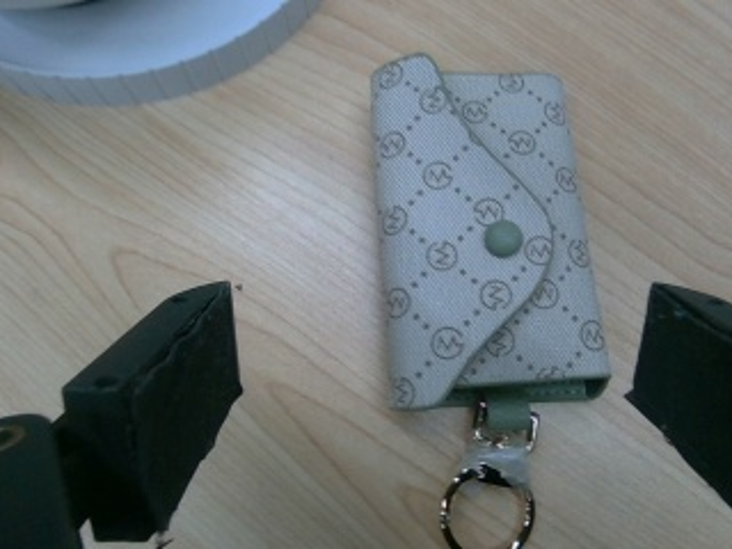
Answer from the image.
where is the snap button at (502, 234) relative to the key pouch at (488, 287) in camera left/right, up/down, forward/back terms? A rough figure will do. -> 4 millimeters right, 14 millimeters up, 2 millimeters forward
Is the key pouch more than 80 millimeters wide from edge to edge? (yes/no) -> no
